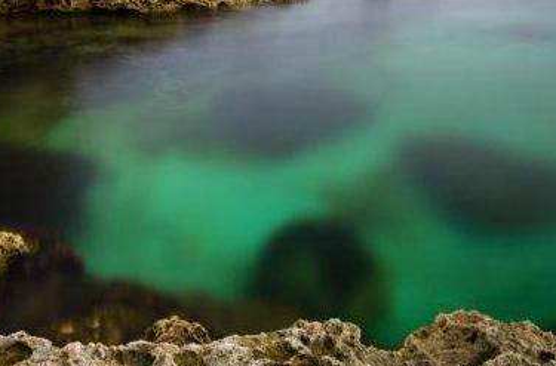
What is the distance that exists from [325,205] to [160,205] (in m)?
2.23

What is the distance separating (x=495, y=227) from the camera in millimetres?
7559

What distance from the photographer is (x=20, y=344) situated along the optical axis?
389 cm

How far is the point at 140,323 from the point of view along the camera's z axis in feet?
17.8

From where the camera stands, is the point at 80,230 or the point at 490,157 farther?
the point at 490,157

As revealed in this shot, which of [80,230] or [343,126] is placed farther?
[343,126]

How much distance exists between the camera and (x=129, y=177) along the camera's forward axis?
816 cm

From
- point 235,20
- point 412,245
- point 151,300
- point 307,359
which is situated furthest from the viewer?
point 235,20

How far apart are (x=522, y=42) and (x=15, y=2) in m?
16.4

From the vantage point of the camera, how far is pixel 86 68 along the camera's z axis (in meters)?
13.0

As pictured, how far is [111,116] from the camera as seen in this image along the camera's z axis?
34.2 ft

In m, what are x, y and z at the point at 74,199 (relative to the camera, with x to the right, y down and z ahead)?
(-2.79, 0.23, 7.41)

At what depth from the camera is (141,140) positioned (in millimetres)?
9468

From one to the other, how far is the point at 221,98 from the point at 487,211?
6006 millimetres

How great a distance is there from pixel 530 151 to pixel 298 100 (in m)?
4.41

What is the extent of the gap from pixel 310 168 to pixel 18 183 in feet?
14.3

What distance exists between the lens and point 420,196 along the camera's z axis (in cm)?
816

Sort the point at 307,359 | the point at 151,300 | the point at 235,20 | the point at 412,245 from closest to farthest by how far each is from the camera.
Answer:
1. the point at 307,359
2. the point at 151,300
3. the point at 412,245
4. the point at 235,20

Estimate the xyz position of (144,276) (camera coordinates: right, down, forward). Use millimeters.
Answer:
(-1475, 1022, 6122)

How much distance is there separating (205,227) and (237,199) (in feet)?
2.74

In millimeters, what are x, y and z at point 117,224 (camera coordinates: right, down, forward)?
(-2041, 531, 6979)

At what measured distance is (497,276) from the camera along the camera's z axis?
676 centimetres
